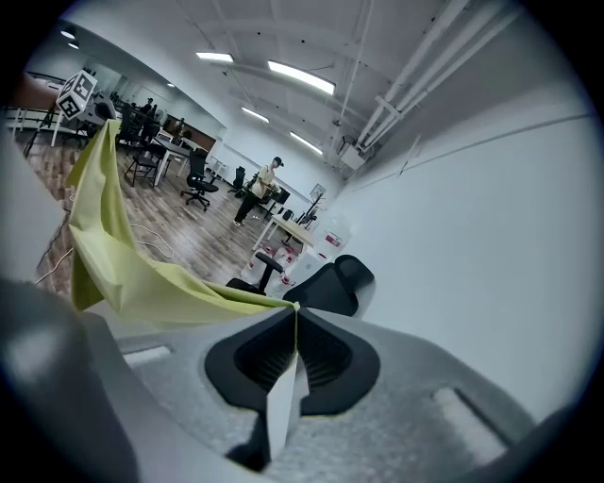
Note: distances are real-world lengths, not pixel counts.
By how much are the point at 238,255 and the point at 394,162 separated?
2733 millimetres

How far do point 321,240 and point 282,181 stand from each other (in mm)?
4273

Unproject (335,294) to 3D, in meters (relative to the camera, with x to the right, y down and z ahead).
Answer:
(0.212, 0.346, 0.806)

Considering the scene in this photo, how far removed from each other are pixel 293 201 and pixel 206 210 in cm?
328.1

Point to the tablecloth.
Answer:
(113, 254)

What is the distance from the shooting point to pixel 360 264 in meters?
0.881

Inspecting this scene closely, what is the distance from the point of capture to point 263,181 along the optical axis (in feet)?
9.448

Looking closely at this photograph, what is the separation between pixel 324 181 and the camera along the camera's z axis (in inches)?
201.24

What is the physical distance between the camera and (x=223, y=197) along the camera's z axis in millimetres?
3948

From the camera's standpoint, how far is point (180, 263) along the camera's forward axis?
1.274m

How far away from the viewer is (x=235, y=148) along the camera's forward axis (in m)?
4.852

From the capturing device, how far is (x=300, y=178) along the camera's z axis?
511.0cm

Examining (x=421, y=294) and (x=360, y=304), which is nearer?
(x=421, y=294)

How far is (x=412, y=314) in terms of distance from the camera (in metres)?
0.415

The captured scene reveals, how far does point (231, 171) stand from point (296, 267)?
5395 mm

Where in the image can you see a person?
(254,188)

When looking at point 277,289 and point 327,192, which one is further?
point 327,192

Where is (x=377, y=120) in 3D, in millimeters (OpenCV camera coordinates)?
(1060, -1621, 1487)

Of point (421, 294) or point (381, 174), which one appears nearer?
point (421, 294)
